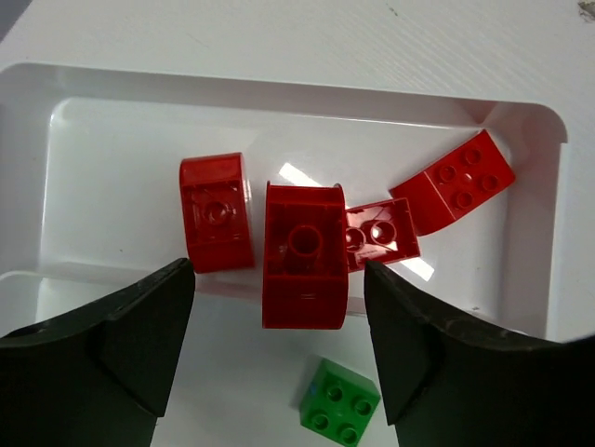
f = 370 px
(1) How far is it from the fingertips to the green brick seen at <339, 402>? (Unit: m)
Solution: 0.085
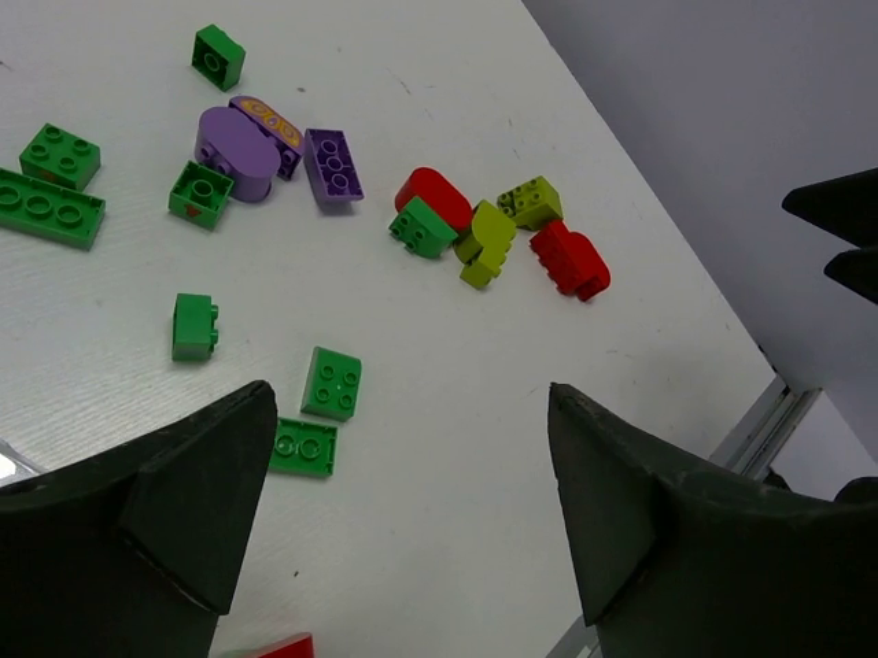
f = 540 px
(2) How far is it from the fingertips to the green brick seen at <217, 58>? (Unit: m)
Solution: 0.372
